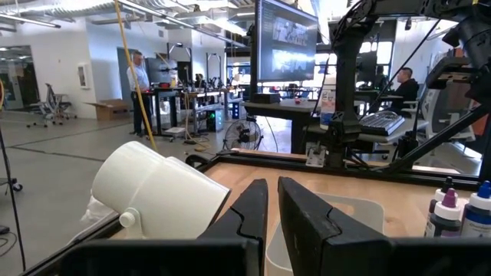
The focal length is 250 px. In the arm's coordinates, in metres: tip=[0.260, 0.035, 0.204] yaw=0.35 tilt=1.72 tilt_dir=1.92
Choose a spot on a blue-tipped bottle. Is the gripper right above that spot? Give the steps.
Blue-tipped bottle: pixel (476, 218)
Spot straight below the gripper: below the picture
Offset right in the picture ≈ 0.335 m
Offset up in the picture ≈ 0.236 m
Picture right, in the arm's axes = (cos(yaw), sin(yaw)) = (cos(0.35), sin(0.35)) = (0.939, 0.343)
Picture up, in the arm's axes = (-sin(yaw), cos(yaw)) = (-0.343, 0.939)
Move = offset right * picture right + offset up * picture up = 0.335 * (0.939, 0.343) + 0.236 * (-0.343, 0.939) = (0.234, 0.337) m
Goal = tip + move = (0.260, 0.035) + (0.234, 0.337) = (0.494, 0.372) m
Length of the move = sqrt(0.234^2 + 0.337^2) = 0.410 m
Lined up (within 0.02 m)? 0.410 >= 0.02, so no
